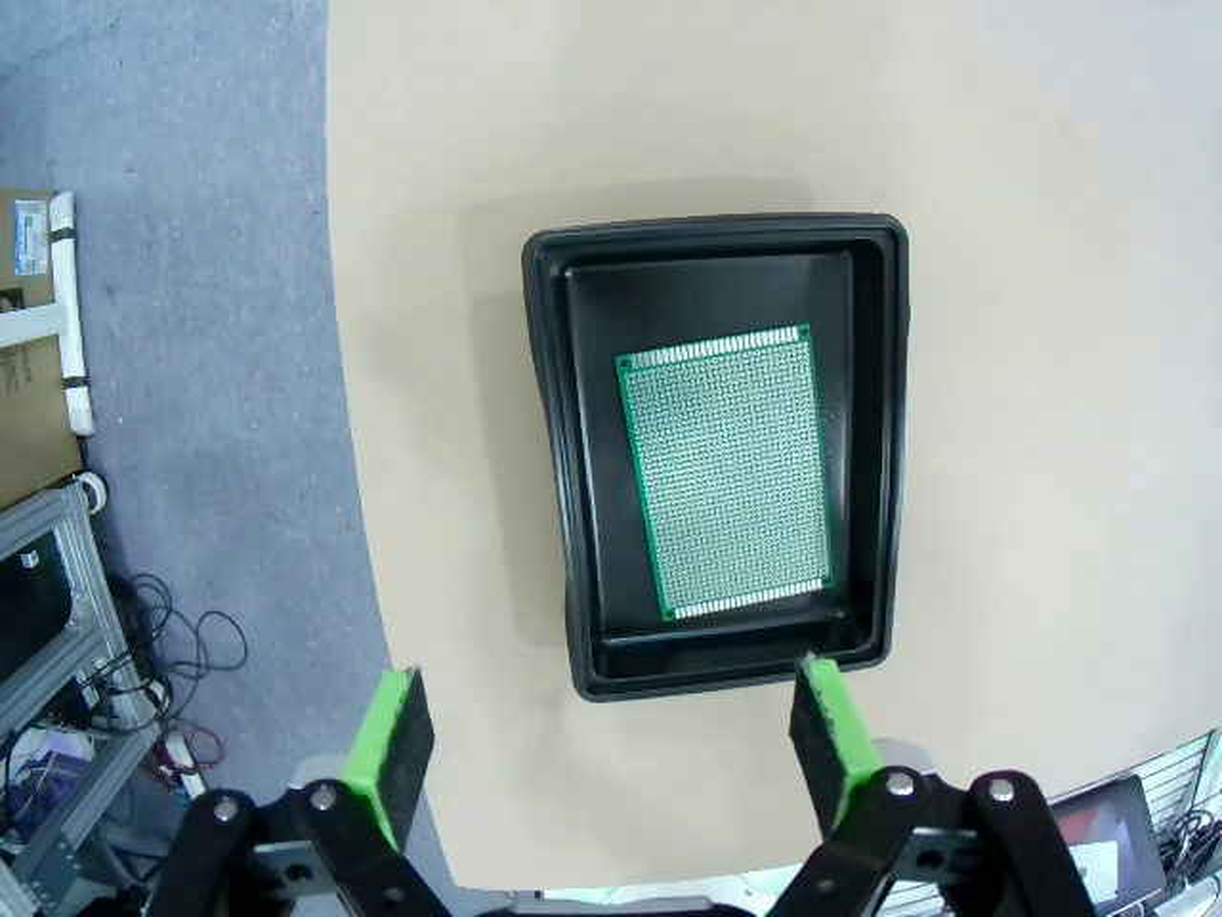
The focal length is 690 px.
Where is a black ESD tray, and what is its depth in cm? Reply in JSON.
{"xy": [625, 287], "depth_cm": 25.7}
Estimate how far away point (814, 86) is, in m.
0.239
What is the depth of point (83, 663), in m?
1.063
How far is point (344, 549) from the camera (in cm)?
122.5
